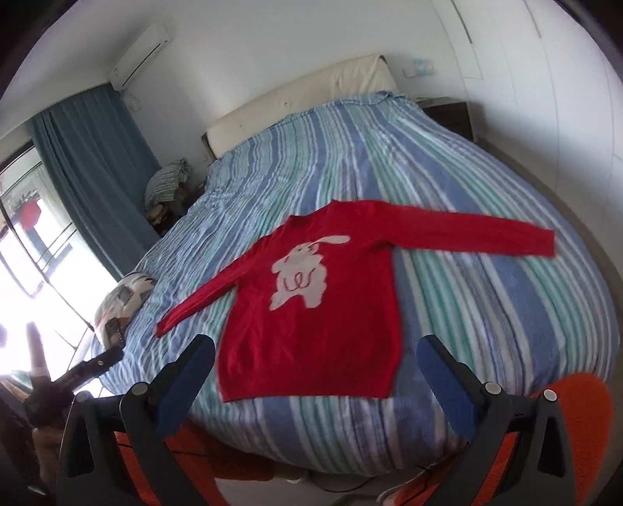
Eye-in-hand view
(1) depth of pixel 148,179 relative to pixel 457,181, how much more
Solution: 151.7 cm
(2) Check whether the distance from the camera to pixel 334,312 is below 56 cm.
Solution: yes
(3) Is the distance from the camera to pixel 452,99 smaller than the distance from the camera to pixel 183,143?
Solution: yes
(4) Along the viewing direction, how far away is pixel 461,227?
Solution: 39.0 cm
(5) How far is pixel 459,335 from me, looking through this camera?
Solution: 27.5 cm
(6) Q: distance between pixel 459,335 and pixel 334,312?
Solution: 20.0 cm
